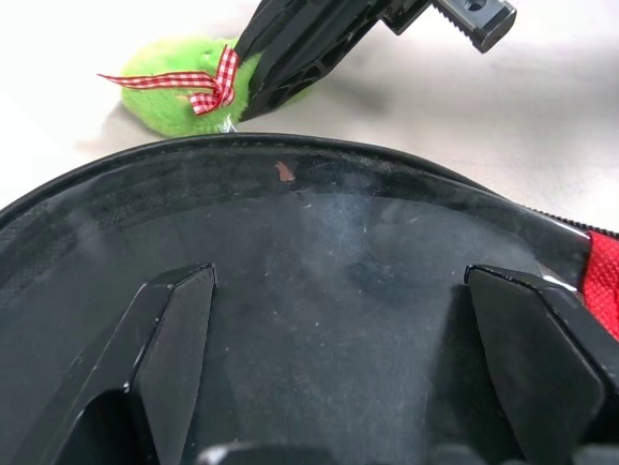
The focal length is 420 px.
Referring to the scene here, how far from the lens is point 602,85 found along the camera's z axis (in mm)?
193

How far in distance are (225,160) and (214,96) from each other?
41 mm

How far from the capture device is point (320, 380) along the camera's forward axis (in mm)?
95

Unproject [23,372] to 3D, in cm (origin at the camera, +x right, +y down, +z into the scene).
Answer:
(-6.8, 3.3, 9.8)

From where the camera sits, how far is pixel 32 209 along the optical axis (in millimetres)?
119

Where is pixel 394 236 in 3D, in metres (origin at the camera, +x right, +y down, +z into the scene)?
(0.024, 0.001, 0.121)

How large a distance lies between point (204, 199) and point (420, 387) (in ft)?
0.265

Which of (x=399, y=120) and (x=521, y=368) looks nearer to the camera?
(x=521, y=368)

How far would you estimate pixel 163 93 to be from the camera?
0.162 metres

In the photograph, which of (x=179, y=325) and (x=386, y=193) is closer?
(x=179, y=325)

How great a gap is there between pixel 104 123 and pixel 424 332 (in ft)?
0.507

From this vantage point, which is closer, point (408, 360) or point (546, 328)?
point (546, 328)

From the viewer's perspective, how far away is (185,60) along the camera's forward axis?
0.164 meters

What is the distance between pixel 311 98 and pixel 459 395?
136mm

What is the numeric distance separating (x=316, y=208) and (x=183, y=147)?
0.046 m

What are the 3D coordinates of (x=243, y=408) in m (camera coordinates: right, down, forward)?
(-0.014, 0.039, 0.092)

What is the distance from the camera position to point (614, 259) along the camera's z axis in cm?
11.3

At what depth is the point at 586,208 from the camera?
151 millimetres

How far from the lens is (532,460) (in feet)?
0.236

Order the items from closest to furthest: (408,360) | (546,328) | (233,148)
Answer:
1. (546,328)
2. (408,360)
3. (233,148)

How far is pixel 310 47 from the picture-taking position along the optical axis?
0.152m

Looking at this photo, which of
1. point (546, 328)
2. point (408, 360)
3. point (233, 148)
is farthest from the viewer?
point (233, 148)

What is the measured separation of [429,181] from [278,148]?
0.047m
